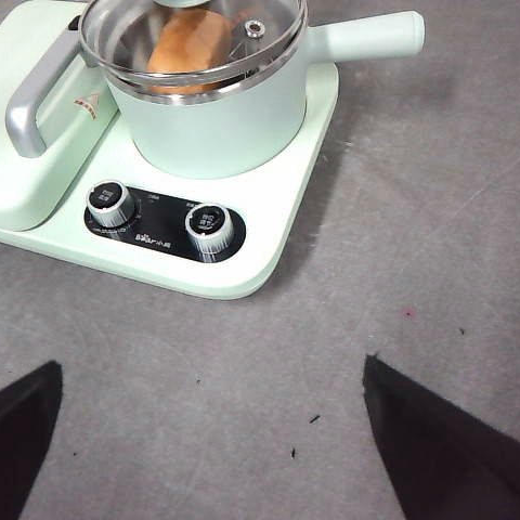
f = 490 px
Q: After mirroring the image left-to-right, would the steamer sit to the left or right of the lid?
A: left
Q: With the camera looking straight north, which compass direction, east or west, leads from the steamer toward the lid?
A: west
